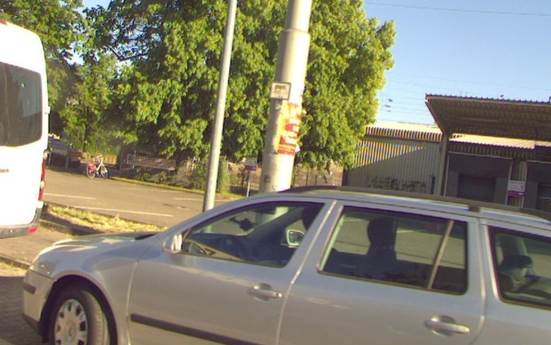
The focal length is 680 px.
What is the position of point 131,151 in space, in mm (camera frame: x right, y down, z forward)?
(-7353, -989, 33630)

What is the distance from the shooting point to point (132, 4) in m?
37.3

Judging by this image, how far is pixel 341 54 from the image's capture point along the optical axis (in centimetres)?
3656

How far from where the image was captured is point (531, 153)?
29166mm

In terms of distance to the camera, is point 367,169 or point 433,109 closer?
point 433,109

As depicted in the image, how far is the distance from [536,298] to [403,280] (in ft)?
5.47

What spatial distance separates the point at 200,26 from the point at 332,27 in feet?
23.9

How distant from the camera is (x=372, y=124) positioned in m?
34.9

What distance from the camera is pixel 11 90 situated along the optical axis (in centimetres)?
724

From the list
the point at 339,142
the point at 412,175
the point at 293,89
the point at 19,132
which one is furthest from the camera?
the point at 412,175

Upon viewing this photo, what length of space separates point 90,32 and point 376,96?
15262 mm

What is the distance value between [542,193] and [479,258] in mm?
27359

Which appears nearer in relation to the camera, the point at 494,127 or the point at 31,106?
the point at 31,106

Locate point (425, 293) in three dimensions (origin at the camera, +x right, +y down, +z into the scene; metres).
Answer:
(1.04, 0.81, 4.98)

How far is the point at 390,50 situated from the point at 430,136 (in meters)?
4.87

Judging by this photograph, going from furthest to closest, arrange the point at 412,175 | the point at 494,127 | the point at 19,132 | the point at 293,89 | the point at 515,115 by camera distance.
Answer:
the point at 412,175 > the point at 494,127 > the point at 515,115 > the point at 293,89 > the point at 19,132

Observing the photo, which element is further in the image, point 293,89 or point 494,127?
point 494,127

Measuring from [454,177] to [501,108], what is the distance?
4193 mm

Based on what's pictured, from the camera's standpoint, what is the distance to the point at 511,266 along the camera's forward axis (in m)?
4.09

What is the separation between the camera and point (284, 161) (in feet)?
25.5

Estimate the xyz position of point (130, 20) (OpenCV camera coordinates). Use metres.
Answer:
(-7.71, -7.72, 34.98)

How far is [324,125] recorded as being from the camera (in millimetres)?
33298

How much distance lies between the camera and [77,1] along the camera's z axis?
118 ft
